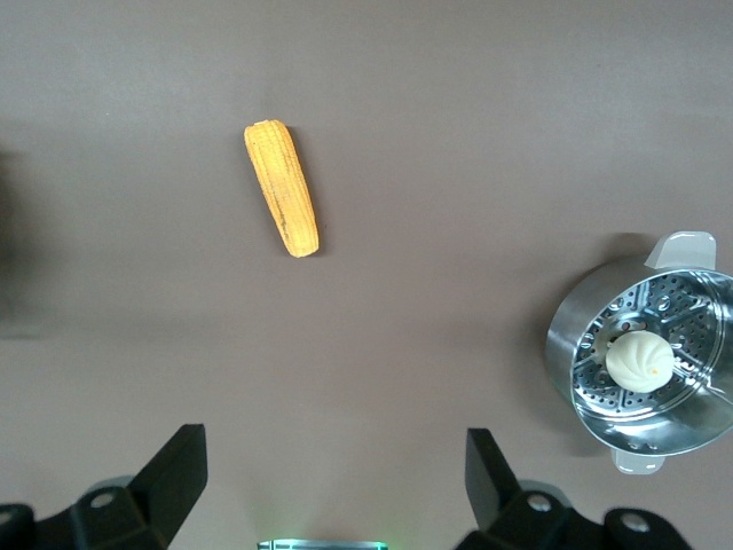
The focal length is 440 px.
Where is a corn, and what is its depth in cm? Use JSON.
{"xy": [268, 140], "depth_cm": 47.0}
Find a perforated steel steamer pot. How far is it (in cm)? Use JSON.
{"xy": [670, 295], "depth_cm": 55.9}
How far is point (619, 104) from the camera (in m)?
0.503
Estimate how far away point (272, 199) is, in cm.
49.0
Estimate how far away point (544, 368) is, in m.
0.592
